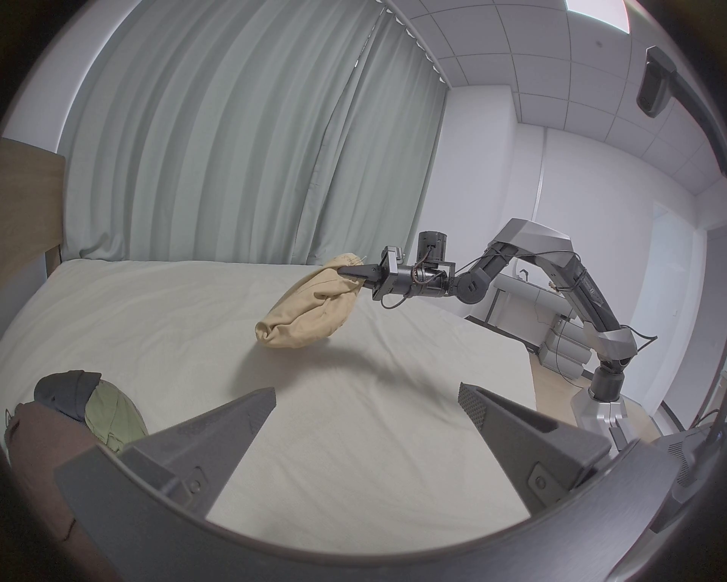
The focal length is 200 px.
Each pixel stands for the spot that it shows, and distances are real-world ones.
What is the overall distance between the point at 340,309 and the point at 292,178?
1161 mm

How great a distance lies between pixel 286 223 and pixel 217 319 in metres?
0.93

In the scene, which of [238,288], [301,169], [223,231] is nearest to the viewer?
[238,288]

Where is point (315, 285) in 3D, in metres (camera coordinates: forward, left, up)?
(0.303, 0.074, 0.009)

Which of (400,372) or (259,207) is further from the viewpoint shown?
(259,207)

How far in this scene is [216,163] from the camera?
74.1 cm

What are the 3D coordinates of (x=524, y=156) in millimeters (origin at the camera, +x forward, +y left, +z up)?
(1803, -2137, 1786)

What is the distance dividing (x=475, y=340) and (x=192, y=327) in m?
1.03

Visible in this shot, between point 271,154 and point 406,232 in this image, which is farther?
point 406,232

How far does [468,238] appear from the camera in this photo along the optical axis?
193.9cm

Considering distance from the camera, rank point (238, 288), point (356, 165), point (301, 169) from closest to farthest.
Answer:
point (238, 288) < point (301, 169) < point (356, 165)

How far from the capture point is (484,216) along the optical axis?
6.010 feet

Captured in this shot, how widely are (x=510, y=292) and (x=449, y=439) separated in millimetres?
2212

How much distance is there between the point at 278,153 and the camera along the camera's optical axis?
3.092ft

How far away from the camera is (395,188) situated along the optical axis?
1720 mm

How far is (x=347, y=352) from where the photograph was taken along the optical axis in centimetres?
50.5

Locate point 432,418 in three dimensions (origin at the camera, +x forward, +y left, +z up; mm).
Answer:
(352, -144, -262)

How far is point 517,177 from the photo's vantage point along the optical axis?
1.90 meters

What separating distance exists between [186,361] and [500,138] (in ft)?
9.52

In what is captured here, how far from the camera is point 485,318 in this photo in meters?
2.21

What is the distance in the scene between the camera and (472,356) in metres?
0.65

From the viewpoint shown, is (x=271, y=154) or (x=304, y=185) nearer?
(x=271, y=154)

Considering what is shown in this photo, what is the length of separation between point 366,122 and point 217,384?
173.4 cm
